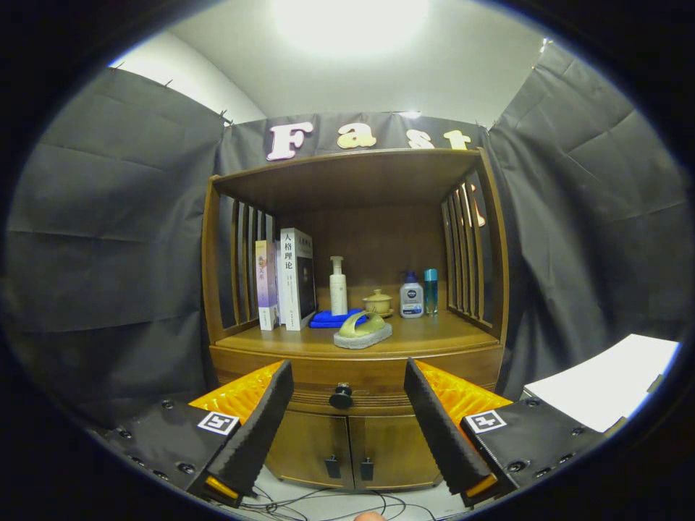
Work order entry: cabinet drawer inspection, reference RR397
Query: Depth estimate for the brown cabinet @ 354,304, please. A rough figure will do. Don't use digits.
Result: Seven hundred seven millimetres.
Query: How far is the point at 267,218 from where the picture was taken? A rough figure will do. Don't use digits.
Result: Seven hundred twelve millimetres.
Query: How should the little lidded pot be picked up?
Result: Gently, keeping it upright and the lid on.
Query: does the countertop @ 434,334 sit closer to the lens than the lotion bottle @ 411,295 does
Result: Yes.
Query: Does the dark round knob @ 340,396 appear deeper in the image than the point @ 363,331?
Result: No.
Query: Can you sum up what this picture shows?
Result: A two-jawed gripper faces a wooden cabinet whose open shelf holds books, bottles, a lidded pot and a slipper-like item.
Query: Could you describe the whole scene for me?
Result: A brown wooden cabinet with slatted sides stands in a space hung with dark cloth, with a bright light overhead and cables on the floor. Its shelf holds upright books, several bottles, a folded blue cloth and a few other small items, while decorative letters sit along the top. Two black gripper jaws with orange parts reach in from the bottom of the view.
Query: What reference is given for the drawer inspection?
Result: RR397
